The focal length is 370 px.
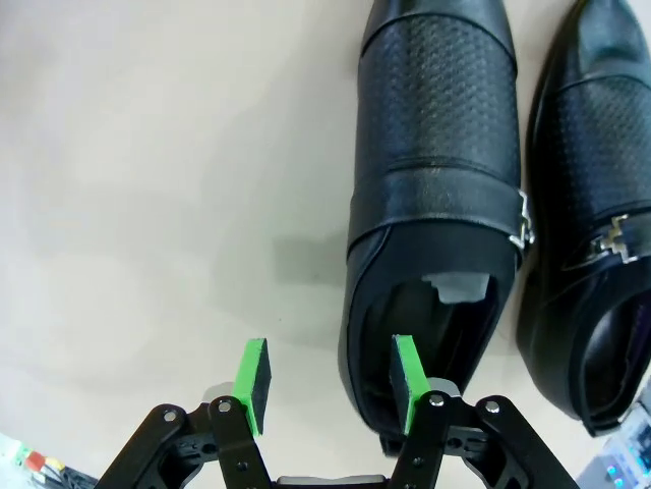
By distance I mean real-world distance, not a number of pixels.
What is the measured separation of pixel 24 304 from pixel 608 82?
18.22 inches

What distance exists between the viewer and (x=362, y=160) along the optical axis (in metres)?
0.15

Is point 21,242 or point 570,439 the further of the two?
point 570,439

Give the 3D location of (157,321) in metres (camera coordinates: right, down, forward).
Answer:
(-0.124, 0.051, 0.250)

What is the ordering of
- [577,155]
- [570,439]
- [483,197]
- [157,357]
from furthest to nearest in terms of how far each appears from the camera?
[570,439] → [157,357] → [577,155] → [483,197]

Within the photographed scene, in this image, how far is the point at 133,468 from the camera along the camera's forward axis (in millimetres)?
73

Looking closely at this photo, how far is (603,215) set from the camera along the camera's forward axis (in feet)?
0.49

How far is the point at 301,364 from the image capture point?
0.850 feet

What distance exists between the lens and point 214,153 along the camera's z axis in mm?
205

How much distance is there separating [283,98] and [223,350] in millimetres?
178

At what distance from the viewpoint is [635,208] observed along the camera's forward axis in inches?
5.37

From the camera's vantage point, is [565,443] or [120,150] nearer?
[120,150]

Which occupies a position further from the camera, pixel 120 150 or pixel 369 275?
pixel 120 150

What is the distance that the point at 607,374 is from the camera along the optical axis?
18.2 centimetres

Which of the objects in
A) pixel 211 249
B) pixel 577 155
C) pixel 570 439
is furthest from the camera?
pixel 570 439

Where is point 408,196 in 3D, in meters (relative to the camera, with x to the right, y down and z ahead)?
(0.030, -0.020, 0.129)

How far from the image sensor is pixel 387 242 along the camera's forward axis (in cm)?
13.2

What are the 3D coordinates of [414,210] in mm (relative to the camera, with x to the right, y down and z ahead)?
(31, -15, 127)

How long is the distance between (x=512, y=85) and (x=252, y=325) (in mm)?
214

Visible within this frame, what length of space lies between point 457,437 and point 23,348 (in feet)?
1.26

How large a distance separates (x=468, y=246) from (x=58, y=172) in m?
0.26

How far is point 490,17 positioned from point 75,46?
0.25 m

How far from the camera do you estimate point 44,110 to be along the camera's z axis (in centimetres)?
19.1
